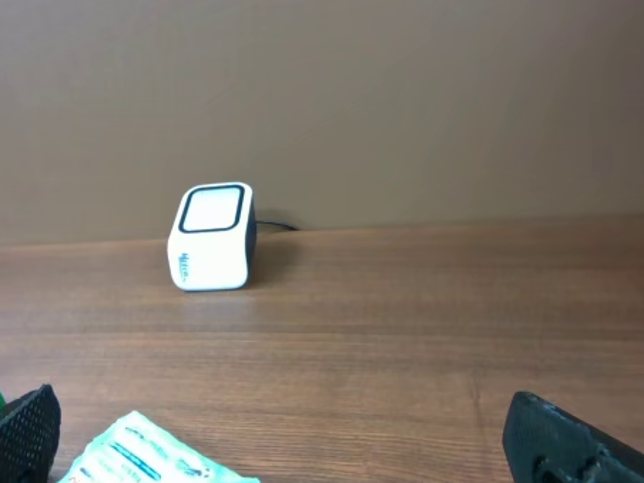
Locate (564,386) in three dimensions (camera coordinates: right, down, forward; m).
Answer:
(0.174, 0.105, 0.346)

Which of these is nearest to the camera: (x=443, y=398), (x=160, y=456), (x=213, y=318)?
(x=160, y=456)

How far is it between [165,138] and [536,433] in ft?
1.963

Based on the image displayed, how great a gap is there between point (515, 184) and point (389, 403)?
0.370 m

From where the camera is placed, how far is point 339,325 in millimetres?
437

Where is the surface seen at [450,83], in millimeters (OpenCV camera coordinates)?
(148, -183, 548)

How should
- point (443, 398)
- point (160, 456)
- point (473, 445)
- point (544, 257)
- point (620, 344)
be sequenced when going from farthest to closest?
point (544, 257) → point (620, 344) → point (443, 398) → point (473, 445) → point (160, 456)

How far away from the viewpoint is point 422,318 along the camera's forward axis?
0.436 metres

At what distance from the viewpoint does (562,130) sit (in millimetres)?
564

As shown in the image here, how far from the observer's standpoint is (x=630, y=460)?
68 millimetres

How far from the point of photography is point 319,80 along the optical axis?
55.7 centimetres

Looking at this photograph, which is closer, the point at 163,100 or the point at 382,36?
the point at 382,36

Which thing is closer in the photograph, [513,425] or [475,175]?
[513,425]

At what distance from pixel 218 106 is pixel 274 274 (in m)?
0.227

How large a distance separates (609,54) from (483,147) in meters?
0.154

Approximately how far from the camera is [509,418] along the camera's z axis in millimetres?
97

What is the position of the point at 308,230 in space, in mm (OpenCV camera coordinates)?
(-20, -16, 642)

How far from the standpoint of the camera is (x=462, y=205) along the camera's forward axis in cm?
61.5

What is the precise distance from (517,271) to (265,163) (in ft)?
1.075

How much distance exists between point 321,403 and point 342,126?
1.162ft

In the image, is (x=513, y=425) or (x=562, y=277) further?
(x=562, y=277)

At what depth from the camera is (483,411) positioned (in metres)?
0.330

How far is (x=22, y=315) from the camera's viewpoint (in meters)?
0.500
